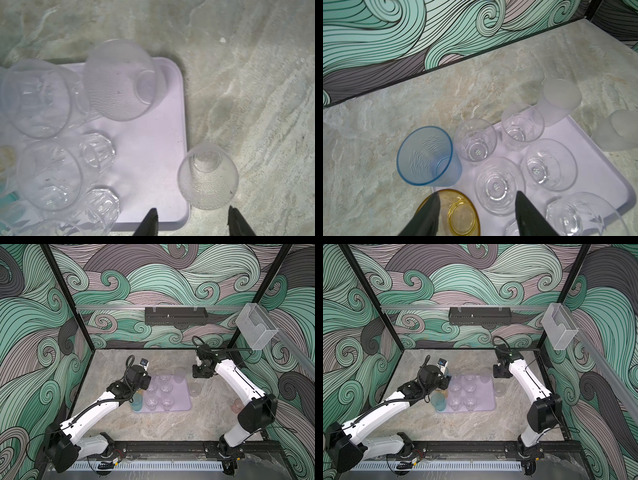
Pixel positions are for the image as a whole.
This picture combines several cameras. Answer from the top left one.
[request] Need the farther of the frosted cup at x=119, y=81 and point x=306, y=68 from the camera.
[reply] point x=306, y=68
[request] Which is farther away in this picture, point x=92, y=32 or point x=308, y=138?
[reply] point x=92, y=32
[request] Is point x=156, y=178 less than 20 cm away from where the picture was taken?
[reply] No.
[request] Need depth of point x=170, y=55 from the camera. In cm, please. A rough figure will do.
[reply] 26
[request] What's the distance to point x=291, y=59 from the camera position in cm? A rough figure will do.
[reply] 21
